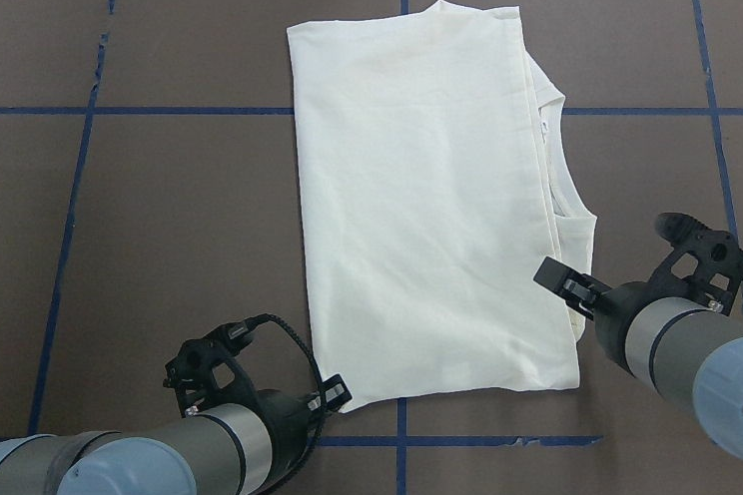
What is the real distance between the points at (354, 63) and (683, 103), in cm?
42.9
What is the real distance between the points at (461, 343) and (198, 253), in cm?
32.8
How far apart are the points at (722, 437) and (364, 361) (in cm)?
42.0
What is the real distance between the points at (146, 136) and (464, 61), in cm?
42.1
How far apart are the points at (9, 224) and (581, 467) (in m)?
0.718
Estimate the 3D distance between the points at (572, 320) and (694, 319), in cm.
30.2
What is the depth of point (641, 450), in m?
0.757
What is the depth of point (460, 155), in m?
0.874
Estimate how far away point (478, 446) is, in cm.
75.8
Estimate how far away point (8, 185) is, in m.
0.857
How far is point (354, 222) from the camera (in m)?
0.832
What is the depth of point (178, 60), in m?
0.927
